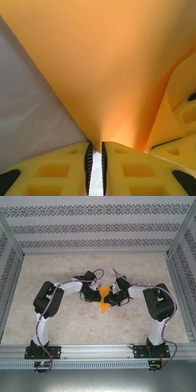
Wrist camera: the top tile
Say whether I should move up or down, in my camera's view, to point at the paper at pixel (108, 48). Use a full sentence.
For the jaws to point directly at the paper at pixel (108, 48), the camera frame direction is up.
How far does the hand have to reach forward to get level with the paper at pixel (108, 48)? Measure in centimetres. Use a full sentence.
Along where the gripper points, the separation between its tips and the paper at pixel (108, 48) is 0.9 centimeters.
